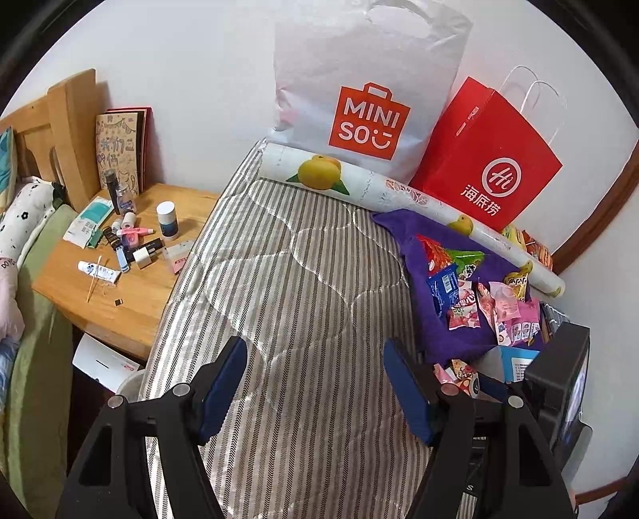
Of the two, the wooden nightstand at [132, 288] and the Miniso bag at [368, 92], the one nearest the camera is the Miniso bag.
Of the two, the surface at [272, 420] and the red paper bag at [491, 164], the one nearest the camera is the surface at [272, 420].
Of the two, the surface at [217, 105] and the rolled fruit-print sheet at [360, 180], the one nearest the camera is the rolled fruit-print sheet at [360, 180].
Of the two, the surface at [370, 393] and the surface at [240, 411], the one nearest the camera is the surface at [240, 411].
